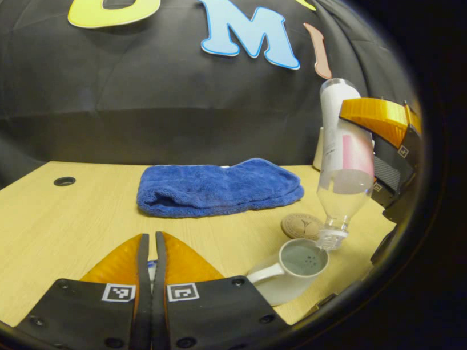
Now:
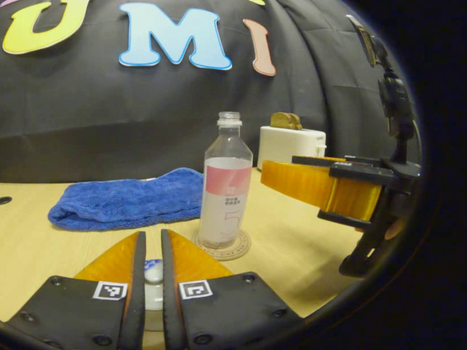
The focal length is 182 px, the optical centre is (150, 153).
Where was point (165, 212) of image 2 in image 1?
[256, 199]
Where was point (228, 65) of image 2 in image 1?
[296, 65]
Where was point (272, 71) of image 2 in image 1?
[329, 75]
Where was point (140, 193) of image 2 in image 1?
[228, 180]
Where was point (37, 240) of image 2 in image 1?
[127, 227]
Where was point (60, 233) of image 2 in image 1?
[151, 220]
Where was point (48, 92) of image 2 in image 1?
[124, 69]
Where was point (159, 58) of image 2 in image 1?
[238, 50]
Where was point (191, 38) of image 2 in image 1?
[264, 35]
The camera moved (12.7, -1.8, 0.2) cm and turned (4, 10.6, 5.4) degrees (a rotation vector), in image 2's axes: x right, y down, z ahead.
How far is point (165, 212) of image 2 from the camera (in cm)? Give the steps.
In image 1: (256, 199)
Lens distortion: too large to triangulate
Estimated depth ~ 32.6 cm
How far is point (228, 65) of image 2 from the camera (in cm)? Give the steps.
In image 1: (296, 65)
Lens distortion: too large to triangulate
Estimated depth ~ 53.6 cm
